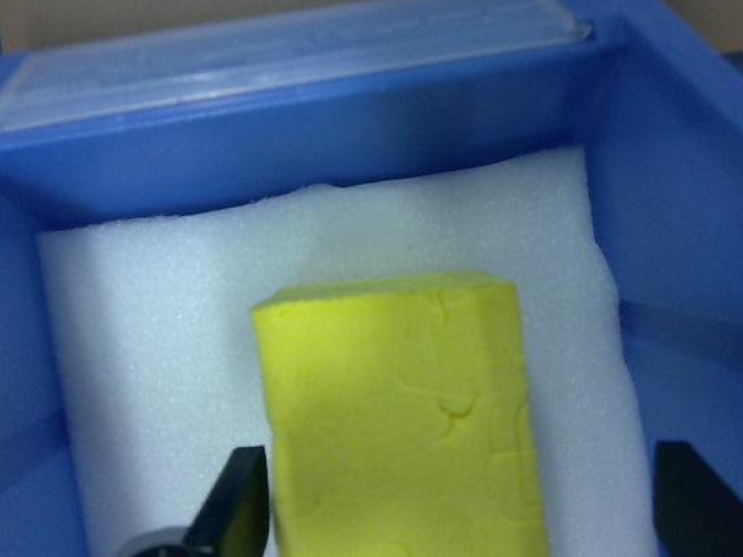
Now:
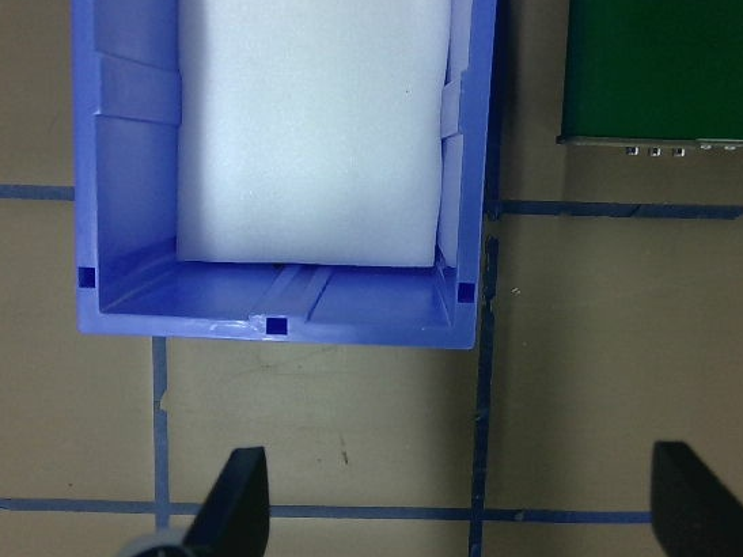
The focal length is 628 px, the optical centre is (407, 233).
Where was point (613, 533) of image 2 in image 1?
out of view
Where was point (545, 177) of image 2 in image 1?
out of view
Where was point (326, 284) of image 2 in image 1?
out of view
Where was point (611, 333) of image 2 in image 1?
out of view
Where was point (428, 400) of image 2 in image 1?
out of view
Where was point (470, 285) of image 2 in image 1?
out of view
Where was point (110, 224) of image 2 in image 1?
out of view
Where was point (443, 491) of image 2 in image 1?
out of view
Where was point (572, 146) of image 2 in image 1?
out of view
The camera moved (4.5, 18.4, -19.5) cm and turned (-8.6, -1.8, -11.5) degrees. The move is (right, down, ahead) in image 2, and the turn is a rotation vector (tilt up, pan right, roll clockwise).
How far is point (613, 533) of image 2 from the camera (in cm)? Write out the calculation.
Same point in image 1: out of view, so can't triangulate
Depth ≈ 48.6 cm
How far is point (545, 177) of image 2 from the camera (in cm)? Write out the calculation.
Same point in image 1: out of view, so can't triangulate
Depth ≈ 44.7 cm
